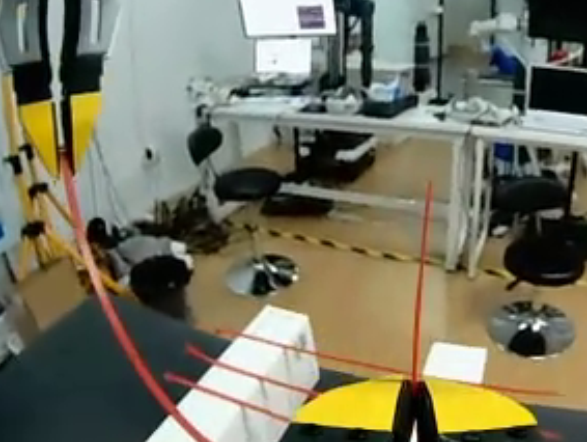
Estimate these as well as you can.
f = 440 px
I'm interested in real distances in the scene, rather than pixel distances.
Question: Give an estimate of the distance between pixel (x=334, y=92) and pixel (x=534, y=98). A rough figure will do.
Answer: 1.0 meters

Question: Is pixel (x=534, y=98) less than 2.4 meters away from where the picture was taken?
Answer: yep

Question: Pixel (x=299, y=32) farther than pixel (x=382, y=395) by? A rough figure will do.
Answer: 2.3 meters

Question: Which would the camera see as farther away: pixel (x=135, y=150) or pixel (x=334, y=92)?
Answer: pixel (x=135, y=150)

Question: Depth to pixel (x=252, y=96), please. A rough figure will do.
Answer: 2.5 meters

